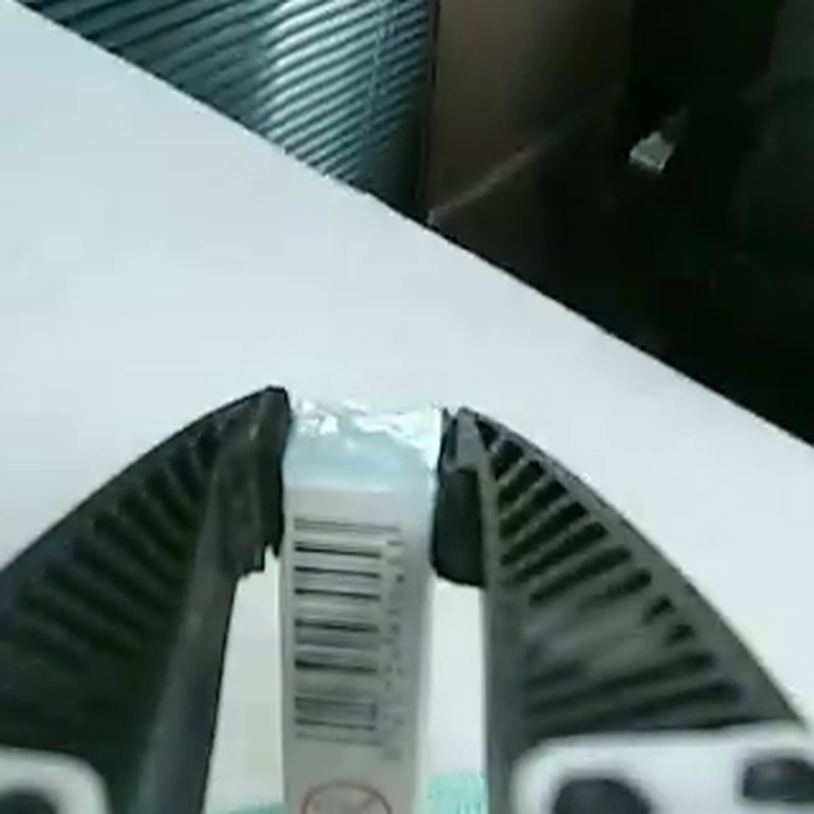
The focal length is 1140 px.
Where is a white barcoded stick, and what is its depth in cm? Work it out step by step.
Pixel: (354, 606)
Endpoints: (281, 634), (428, 638)
Size in pixels = sqrt((428 - 281)**2 + (638 - 634)**2) = 147 px
Real size ~ 1.7 cm
Depth = focal length * real size / size in pixels = 1140 * 1.7 / 147 = 13.2 cm
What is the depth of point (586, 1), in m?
1.409
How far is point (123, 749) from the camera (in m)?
0.079
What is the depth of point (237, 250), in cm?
53.5
